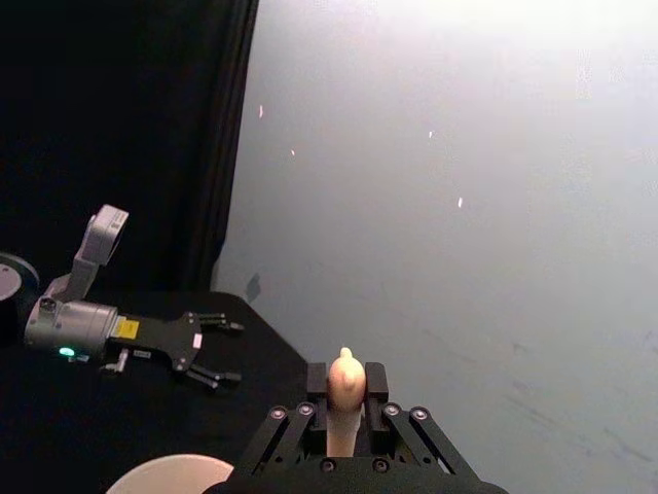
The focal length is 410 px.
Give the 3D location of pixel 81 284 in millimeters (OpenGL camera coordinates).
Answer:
(-237, -36, -389)

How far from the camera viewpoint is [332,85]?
0.76 meters

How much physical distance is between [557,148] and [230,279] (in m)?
0.82

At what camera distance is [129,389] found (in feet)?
1.87

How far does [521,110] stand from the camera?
18.46 inches

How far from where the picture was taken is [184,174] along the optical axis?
3.382ft

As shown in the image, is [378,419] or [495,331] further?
[495,331]

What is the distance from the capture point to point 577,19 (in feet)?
1.40

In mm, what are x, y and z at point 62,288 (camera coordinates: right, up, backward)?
(-261, -41, -395)

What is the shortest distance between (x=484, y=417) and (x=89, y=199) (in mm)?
904

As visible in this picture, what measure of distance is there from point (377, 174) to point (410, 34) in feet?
0.71

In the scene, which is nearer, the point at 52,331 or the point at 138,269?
the point at 52,331

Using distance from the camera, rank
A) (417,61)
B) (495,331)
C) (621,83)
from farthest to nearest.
(417,61), (495,331), (621,83)

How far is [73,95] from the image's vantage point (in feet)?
2.78

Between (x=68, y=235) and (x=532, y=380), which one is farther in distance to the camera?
(x=68, y=235)

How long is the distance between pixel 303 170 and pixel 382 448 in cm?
71.4

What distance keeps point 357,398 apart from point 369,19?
0.69 meters

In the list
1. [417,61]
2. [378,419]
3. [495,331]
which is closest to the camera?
[378,419]

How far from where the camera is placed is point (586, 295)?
40.7 cm

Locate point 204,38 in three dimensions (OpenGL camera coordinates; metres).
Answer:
(-0.297, 0.506, -0.974)

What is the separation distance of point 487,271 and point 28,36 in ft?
3.08

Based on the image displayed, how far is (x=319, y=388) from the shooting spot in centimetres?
15.5

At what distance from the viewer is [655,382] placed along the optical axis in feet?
1.18
